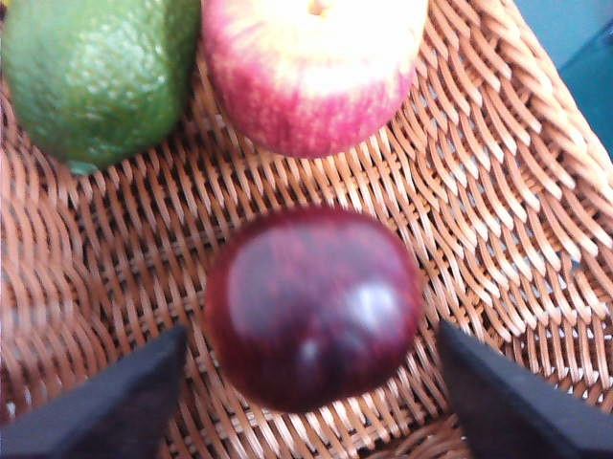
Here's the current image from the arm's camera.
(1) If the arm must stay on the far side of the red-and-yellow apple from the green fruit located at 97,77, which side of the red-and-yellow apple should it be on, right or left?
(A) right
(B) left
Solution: (A)
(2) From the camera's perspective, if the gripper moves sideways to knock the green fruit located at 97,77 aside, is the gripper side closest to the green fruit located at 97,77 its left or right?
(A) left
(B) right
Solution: (A)
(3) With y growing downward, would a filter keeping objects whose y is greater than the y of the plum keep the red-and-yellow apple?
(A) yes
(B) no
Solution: (B)
